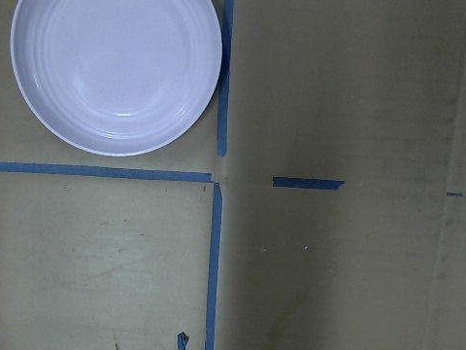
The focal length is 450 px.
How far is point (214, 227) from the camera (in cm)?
47.6
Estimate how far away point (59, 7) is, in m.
0.434
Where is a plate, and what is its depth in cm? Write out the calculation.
Location: (117, 46)
Edges: (12, 59), (220, 59)
Apparent size = 220 - 12 = 208 px
Physical size ≈ 19.8 cm
Distance = focal length * physical size / apparent size = 450 * 19.8 / 208 = 42.8 cm
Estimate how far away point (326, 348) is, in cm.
49.8
